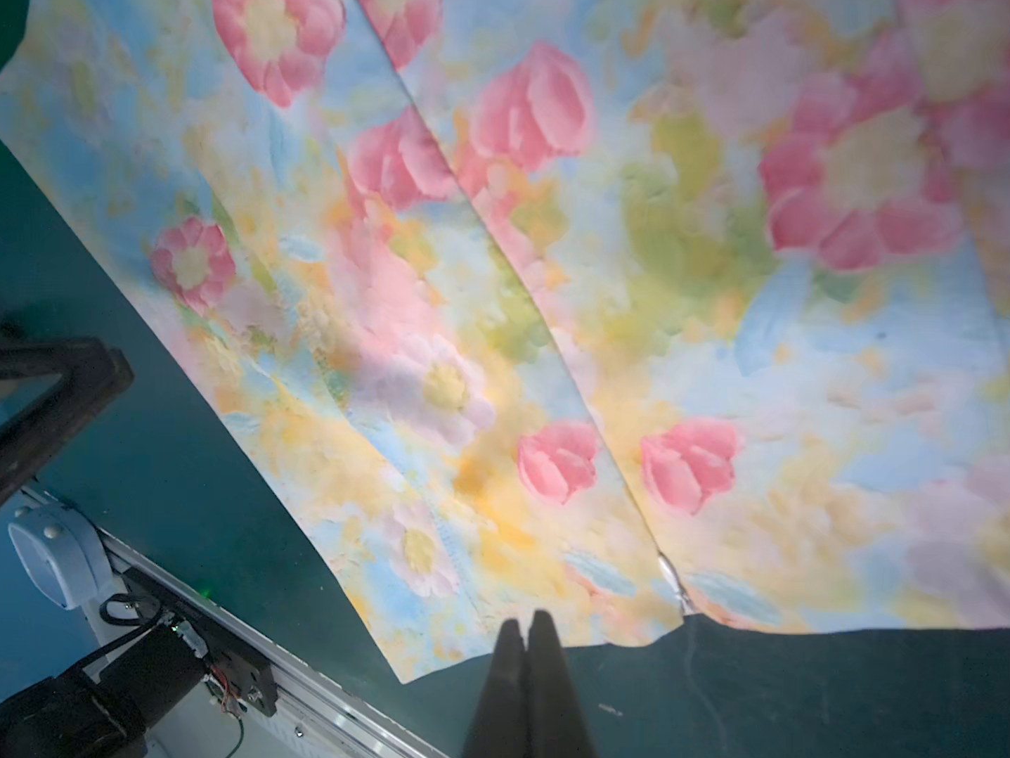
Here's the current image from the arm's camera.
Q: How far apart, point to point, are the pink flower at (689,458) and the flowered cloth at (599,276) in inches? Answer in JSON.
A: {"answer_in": 2.4}
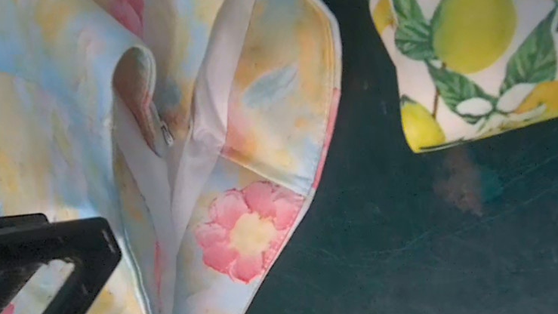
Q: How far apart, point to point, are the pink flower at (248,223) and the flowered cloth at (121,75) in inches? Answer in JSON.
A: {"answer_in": 3.2}
